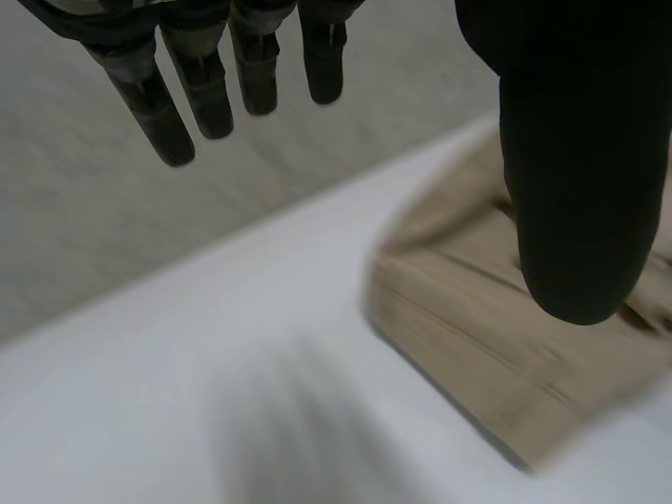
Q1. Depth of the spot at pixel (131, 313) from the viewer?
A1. 57.2cm.

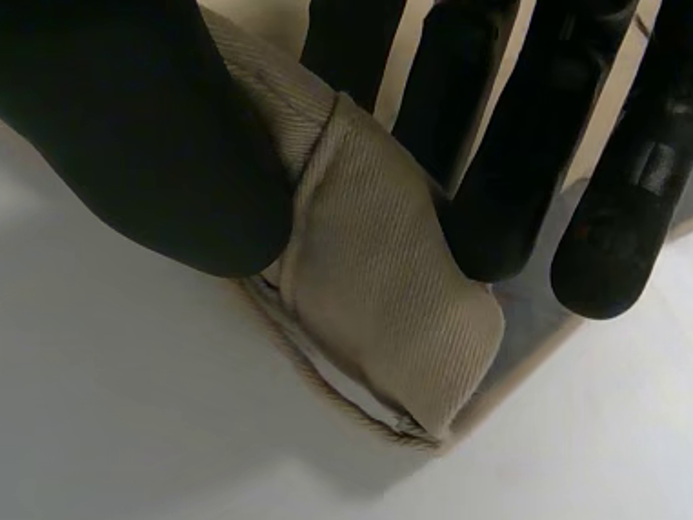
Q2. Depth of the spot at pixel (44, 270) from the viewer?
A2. 13.9cm.

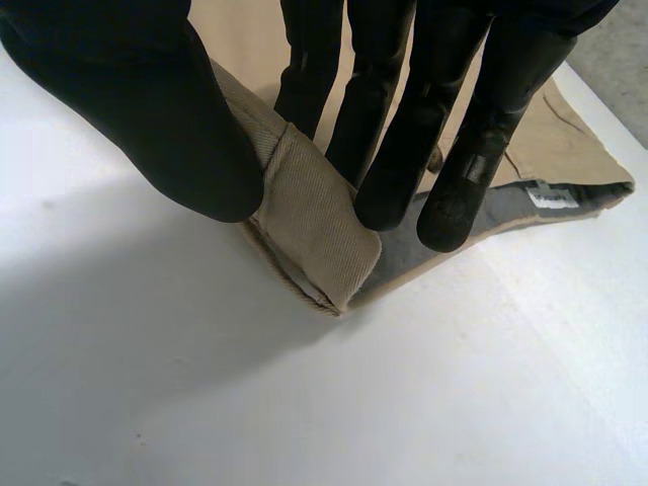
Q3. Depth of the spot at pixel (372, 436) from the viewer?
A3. 14.2cm.

